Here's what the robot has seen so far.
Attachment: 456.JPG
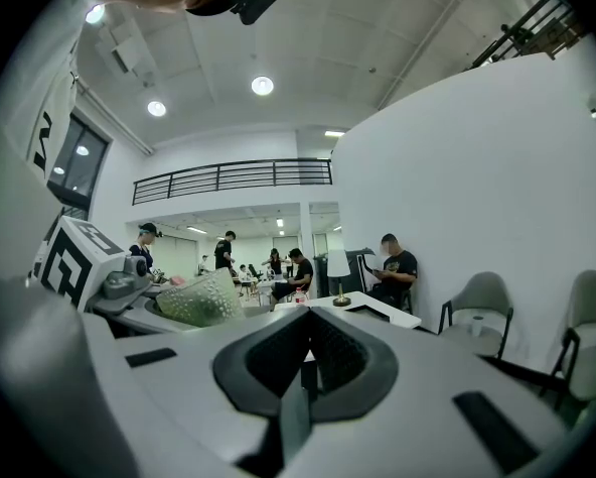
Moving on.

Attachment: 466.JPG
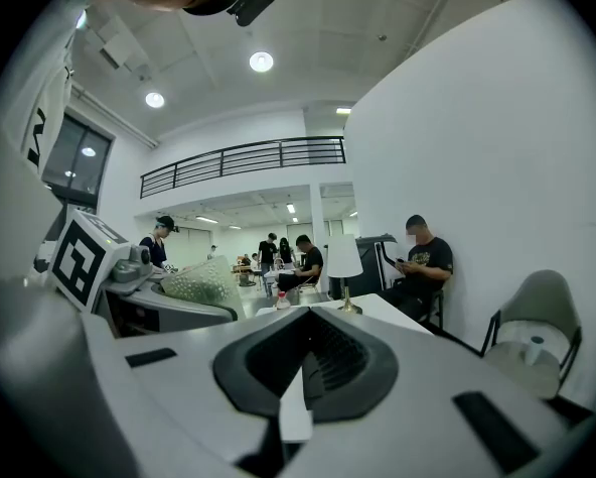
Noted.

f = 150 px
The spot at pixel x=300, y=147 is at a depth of 11.2 ft.
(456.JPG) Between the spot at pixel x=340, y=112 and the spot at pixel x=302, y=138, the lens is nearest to the spot at pixel x=340, y=112.
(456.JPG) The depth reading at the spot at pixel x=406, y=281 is 4.4 ft.
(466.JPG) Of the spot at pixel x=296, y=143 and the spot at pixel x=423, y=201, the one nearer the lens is the spot at pixel x=423, y=201.
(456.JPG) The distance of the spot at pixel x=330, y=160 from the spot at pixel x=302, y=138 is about 6.8 ft.
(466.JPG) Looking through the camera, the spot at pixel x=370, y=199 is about 7.7 ft away.
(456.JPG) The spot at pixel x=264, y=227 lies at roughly 19.8 ft from the camera.
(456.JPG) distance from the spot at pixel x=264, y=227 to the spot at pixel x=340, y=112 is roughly 16.5 ft
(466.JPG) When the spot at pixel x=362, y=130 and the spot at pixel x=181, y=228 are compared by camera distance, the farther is the spot at pixel x=181, y=228.
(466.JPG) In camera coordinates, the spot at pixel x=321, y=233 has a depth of 10.3 ft.
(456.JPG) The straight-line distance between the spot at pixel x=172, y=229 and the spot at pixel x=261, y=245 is 12.5 ft.
